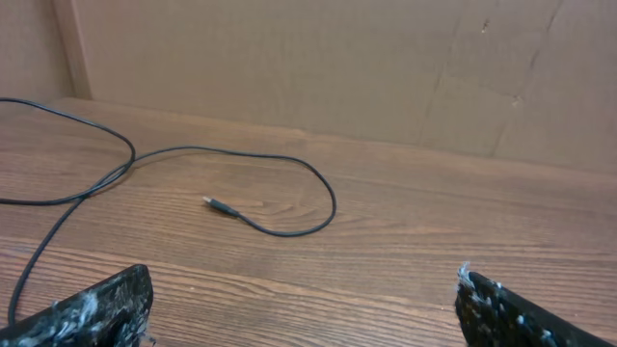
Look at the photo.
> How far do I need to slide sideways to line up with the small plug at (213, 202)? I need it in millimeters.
left 116 mm
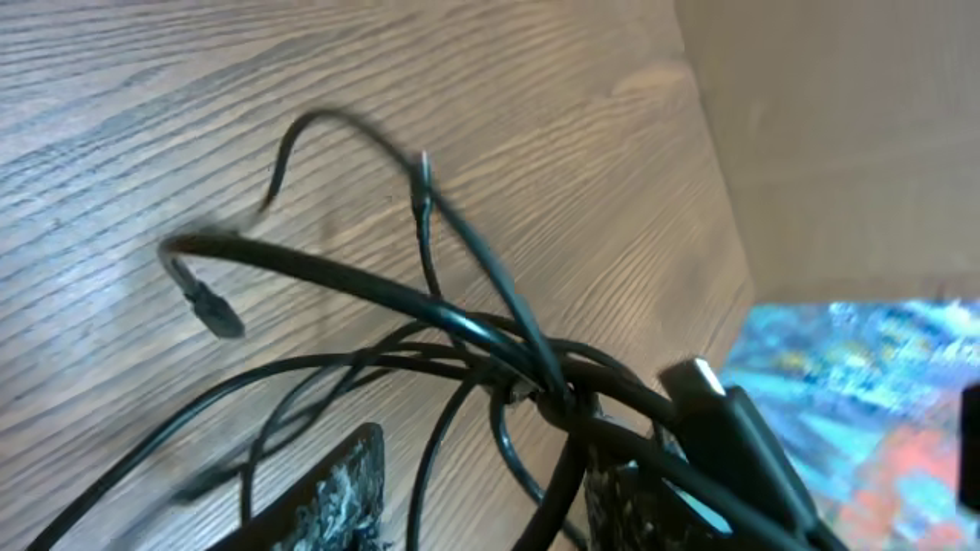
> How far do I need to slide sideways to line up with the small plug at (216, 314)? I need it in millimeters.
left 147 mm
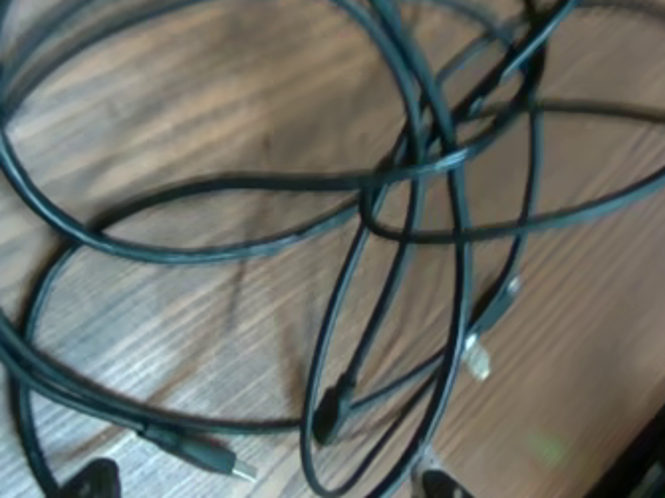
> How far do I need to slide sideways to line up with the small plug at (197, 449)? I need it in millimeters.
left 27 mm
